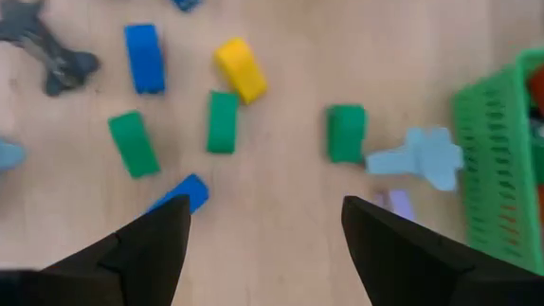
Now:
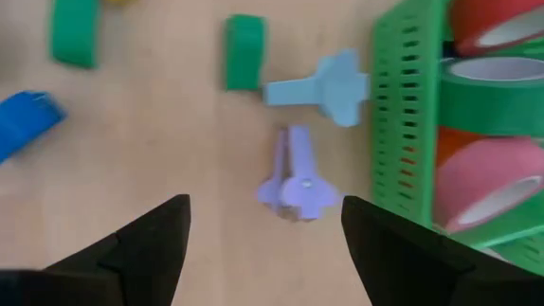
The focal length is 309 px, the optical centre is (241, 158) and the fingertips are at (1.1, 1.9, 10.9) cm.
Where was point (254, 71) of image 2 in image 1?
[358, 146]
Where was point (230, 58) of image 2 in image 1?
[335, 137]
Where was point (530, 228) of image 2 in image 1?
out of view
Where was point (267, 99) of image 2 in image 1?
[369, 168]
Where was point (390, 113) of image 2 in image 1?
[482, 174]
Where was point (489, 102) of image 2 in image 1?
out of view
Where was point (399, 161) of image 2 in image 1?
[499, 219]
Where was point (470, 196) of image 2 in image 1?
out of view
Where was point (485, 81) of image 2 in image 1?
out of view
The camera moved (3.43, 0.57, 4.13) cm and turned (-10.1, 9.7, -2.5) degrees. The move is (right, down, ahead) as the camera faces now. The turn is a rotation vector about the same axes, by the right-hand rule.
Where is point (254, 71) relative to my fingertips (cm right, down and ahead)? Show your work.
In image 1: (358, 146)
Lens distortion: small
Corrected for the turn = (358, 146) rotated by (10.1, -9.7, 2.5) degrees = (305, 96)
Parallax in x = 305 - 254 = 51 px
Pixels from centre = 305 - 241 = 64 px
Depth = (focal length * move right - pixels from centre * move ahead) / parallax = (309 * 3.43 - 64 * 4.13) / 51 = (1059.87 - 264.32) / 51 = 795.55 / 51 = 15.6 cm
Right of the camera = (x - centre x) * depth / focal length = (254 - 241) * 15.6 / 309 = 0.7 cm
Down from the camera = (y - centre y) * depth / focal length = (71 - 158) * 15.6 / 309 = -4.4 cm
Offset = (right, down, depth) - fingertips = (0.7, -4.4, 15.6) - (1.1, 1.9, 10.9) = (-0.4, -6.3, 4.7) cm
Between the fingers? no
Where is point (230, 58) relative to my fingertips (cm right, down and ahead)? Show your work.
In image 1: (335, 137)
Lens distortion: small
Corrected for the turn = (335, 137) rotated by (10.1, -9.7, 2.5) degrees = (284, 86)
Parallax in x = 284 - 230 = 54 px
Pixels from centre = 284 - 241 = 43 px
Depth = (focal length * move right - pixels from centre * move ahead) / parallax = (309 * 3.43 - 43 * 4.13) / 54 = (1059.87 - 177.59) / 54 = 882.28 / 54 = 16.3 cm
Right of the camera = (x - centre x) * depth / focal length = (230 - 241) * 16.3 / 309 = -0.6 cm
Down from the camera = (y - centre y) * depth / focal length = (58 - 158) * 16.3 / 309 = -5.3 cm
Offset = (right, down, depth) - fingertips = (-0.6, -5.3, 16.3) - (1.1, 1.9, 10.9) = (-1.7, -7.2, 5.4) cm
Between the fingers? no
